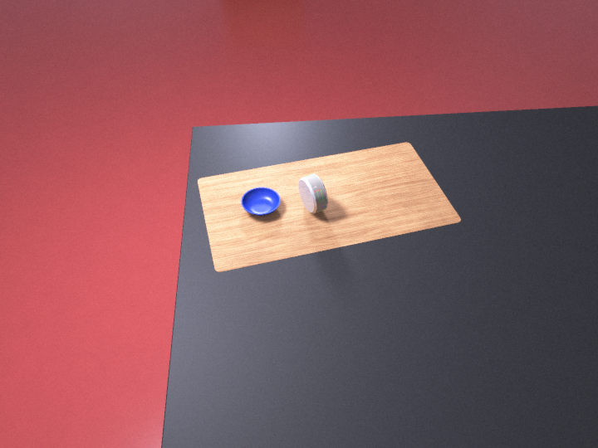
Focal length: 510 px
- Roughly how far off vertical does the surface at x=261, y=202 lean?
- About 87°
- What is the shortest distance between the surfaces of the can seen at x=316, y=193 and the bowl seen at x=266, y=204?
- About 5 cm
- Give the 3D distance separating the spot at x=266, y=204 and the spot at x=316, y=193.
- About 14 cm
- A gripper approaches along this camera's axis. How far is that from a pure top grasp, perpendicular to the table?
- About 43°
